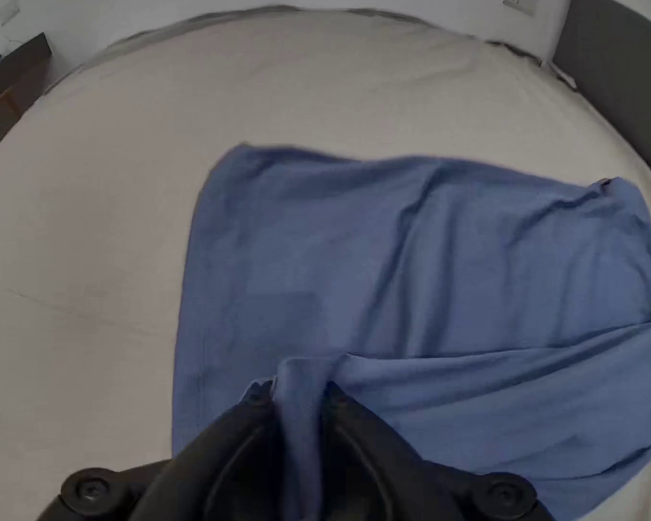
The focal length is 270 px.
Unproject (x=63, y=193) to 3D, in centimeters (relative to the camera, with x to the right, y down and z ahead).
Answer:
(-28.5, -7.8, 20.0)

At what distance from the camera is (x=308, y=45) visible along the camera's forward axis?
16.37 inches

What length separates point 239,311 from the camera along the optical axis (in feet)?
0.491

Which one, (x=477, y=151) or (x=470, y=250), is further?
(x=477, y=151)

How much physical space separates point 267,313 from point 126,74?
0.616 m

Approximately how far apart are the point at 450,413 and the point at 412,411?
25 mm

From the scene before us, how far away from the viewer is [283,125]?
253 mm

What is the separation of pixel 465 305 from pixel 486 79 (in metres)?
0.519

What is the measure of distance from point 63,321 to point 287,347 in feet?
0.552

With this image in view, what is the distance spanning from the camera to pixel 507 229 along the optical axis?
0.199 metres

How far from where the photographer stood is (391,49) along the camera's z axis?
43.2 cm

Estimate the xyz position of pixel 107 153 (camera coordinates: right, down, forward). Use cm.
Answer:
(-24.8, -12.7, 23.2)

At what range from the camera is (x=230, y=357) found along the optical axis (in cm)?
13.5

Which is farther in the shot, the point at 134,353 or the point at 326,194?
the point at 326,194

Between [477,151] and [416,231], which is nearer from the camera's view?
[416,231]

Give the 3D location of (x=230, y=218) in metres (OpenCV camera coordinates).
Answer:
(-0.066, -0.030, 0.184)

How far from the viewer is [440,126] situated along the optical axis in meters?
0.275

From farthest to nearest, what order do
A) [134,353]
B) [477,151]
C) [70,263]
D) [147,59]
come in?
[147,59]
[477,151]
[70,263]
[134,353]

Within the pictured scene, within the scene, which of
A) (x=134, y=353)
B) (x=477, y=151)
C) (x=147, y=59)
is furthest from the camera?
(x=147, y=59)

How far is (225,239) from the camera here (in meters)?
0.174

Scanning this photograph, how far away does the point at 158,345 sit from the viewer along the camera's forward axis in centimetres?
13.5

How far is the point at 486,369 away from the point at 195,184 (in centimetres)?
24.9

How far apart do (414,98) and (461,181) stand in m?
0.164
